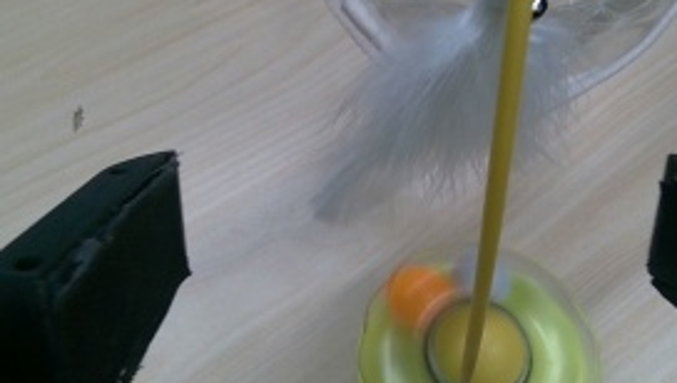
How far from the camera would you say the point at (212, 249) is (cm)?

About 27.3 centimeters.

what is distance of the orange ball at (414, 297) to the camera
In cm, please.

About 20.5 centimeters.

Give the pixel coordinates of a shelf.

I can't see the shelf here.

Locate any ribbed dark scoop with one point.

I don't see the ribbed dark scoop anywhere in the frame.

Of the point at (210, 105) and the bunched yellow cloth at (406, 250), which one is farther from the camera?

I can't tell, because I don't see any bunched yellow cloth.

